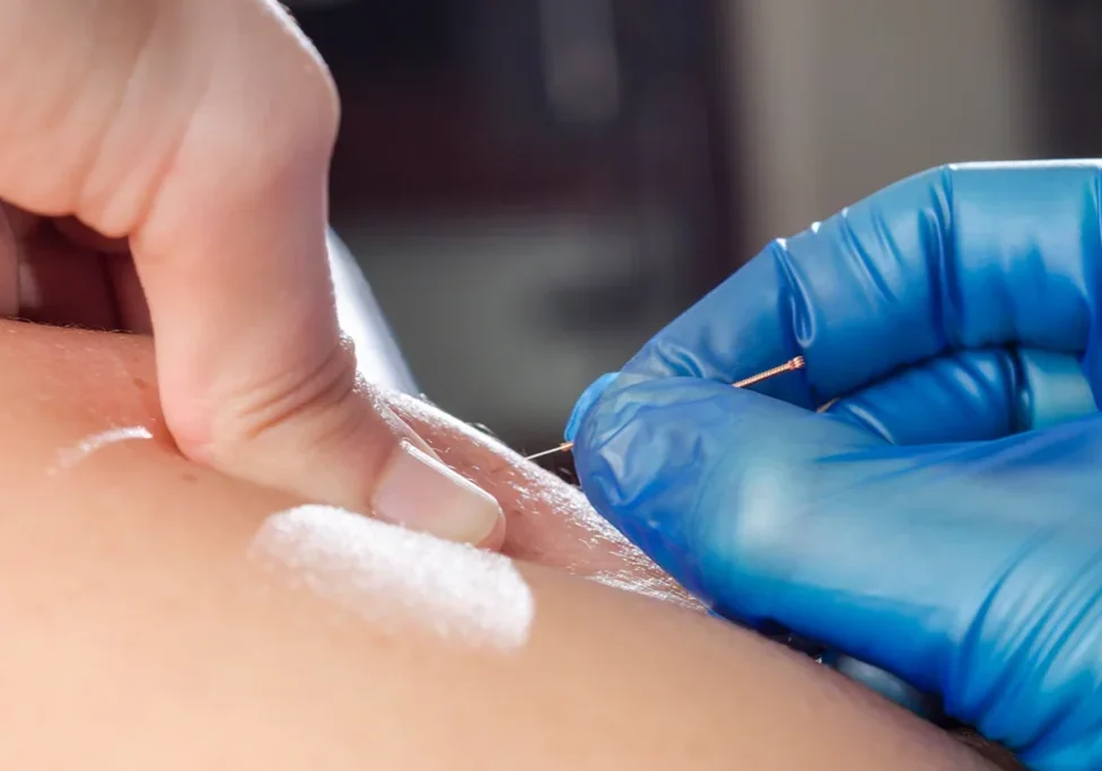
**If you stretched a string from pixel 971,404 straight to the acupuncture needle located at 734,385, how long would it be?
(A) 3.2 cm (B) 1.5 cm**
(A) 3.2 cm

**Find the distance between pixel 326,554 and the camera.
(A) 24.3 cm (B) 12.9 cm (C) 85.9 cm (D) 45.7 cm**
(B) 12.9 cm

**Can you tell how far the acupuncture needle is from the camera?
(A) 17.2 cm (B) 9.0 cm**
(A) 17.2 cm

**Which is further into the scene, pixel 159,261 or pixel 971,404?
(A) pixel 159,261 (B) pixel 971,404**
(B) pixel 971,404

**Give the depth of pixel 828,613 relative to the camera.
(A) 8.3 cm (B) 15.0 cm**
(B) 15.0 cm

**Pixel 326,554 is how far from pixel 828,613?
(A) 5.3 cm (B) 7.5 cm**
(A) 5.3 cm

